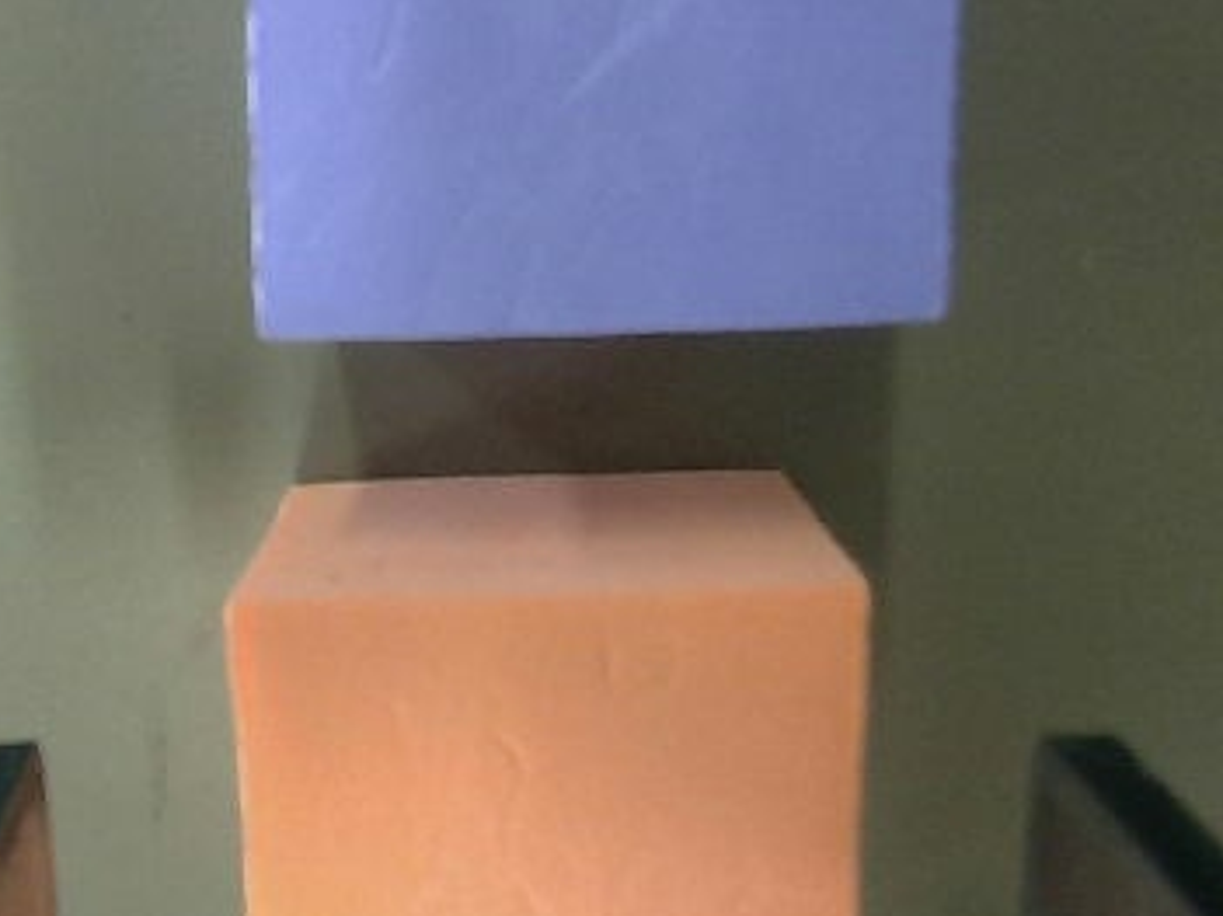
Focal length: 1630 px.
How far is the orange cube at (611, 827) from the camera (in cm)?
15.4
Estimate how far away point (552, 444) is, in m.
0.207
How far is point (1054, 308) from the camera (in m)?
0.200
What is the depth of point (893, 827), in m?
0.212
